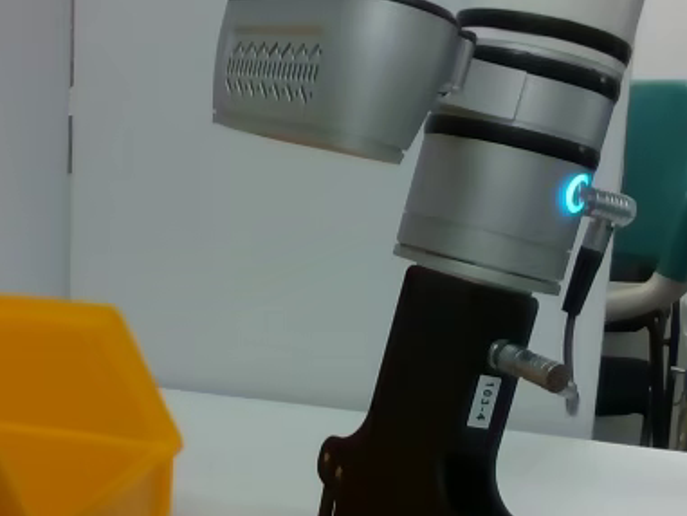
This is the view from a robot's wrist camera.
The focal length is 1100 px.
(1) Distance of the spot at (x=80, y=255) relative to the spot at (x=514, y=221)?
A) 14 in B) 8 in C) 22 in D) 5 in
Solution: C
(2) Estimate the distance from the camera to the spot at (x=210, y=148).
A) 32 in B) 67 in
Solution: A
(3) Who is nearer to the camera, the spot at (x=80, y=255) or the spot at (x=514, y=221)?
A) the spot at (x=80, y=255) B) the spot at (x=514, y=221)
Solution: B
